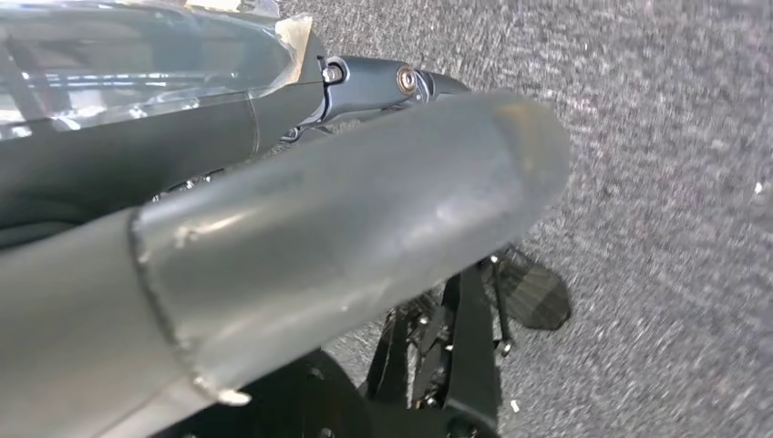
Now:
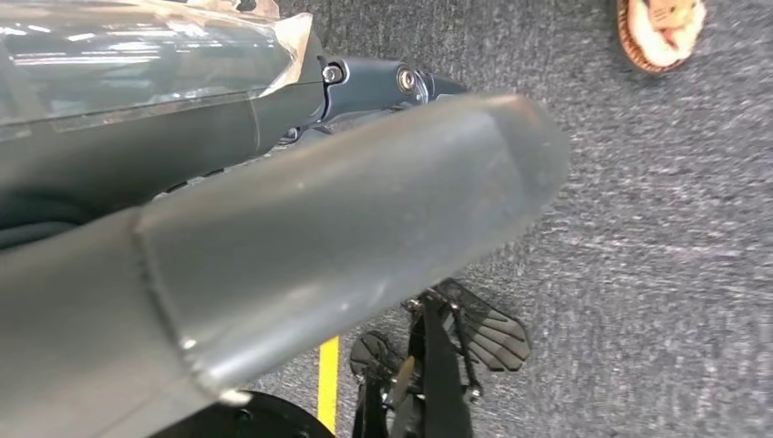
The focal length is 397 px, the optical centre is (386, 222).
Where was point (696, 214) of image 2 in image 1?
out of view
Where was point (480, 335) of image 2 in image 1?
[520, 290]
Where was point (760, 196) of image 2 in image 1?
out of view
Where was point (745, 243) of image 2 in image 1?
out of view
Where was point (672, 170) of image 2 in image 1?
out of view
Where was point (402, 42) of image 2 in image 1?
out of view
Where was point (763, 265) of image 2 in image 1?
out of view
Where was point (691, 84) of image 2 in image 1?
out of view
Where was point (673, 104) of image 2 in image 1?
out of view
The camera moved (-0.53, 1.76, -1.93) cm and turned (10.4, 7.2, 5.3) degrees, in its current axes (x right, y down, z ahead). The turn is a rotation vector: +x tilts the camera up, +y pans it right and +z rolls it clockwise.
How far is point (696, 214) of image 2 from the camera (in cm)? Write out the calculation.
Match in image 1: out of view, so can't triangulate
Estimated depth ≈ 50.0 cm
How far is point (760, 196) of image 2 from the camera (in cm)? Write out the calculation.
Match in image 1: out of view, so can't triangulate
Estimated depth ≈ 47.3 cm
